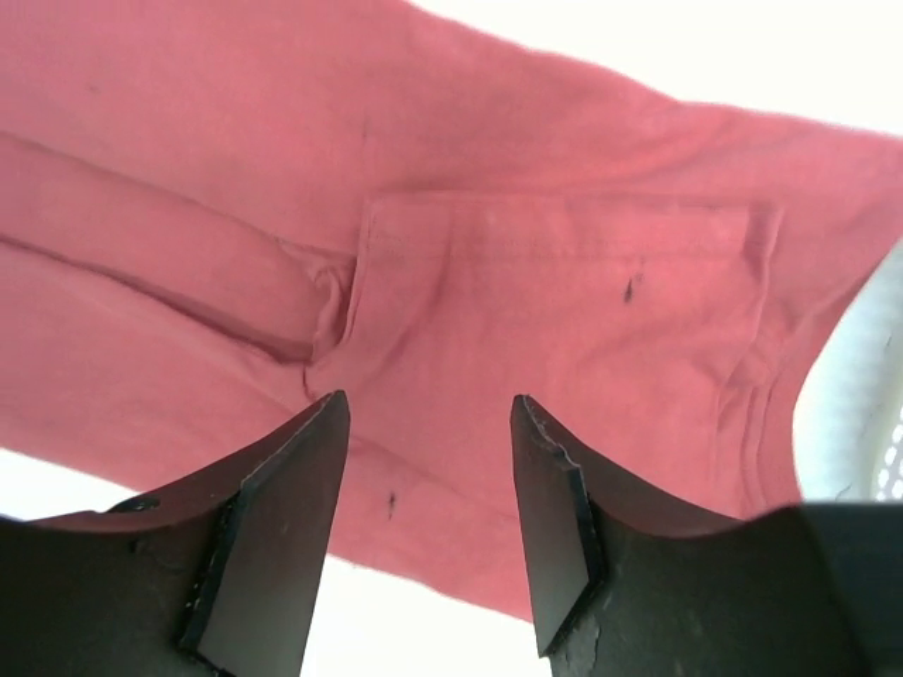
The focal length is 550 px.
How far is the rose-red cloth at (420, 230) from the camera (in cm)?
25.2
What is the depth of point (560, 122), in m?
0.239
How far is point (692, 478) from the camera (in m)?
0.274
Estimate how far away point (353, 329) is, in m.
0.254
